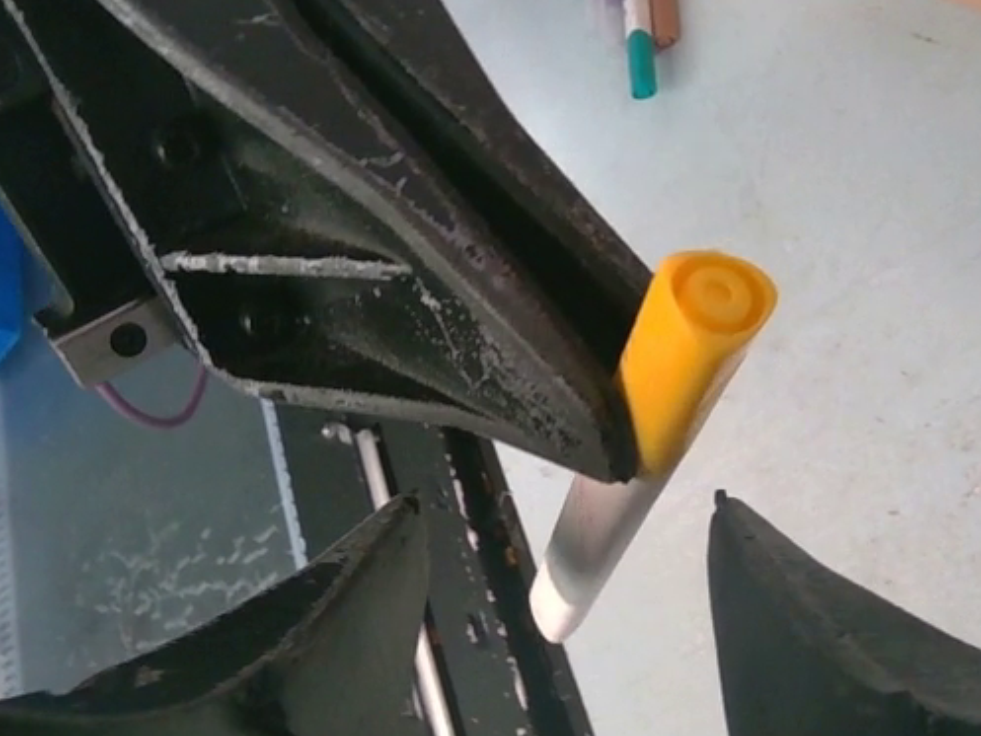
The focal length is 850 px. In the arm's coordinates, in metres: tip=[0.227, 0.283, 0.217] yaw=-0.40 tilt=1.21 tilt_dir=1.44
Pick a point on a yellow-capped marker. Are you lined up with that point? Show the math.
Yellow-capped marker: pixel (711, 296)
Where the gripper would land if lowered vertically: (882, 565)
Gap right in the image: about 0.051 m (measured in the arm's xy plane; from this camera angle, the point appears left of the landing spot)
Gap up in the image: about 0.013 m
Image right, in the arm's axes = (cos(yaw), sin(yaw)) = (cos(-0.40), sin(-0.40)) = (0.921, -0.389)
Image up, in the arm's axes = (-sin(yaw), cos(yaw)) = (0.389, 0.921)
Move = gap right * image right + gap up * image up = 0.051 * (0.921, -0.389) + 0.013 * (0.389, 0.921) = (0.052, -0.008) m
New position = tip + move = (0.227, 0.283) + (0.052, -0.008) = (0.279, 0.275) m
Distance to move = sqrt(0.052^2 + (-0.008)^2) = 0.053 m
Lined up (within 0.02 m)? 0.053 >= 0.02, so no
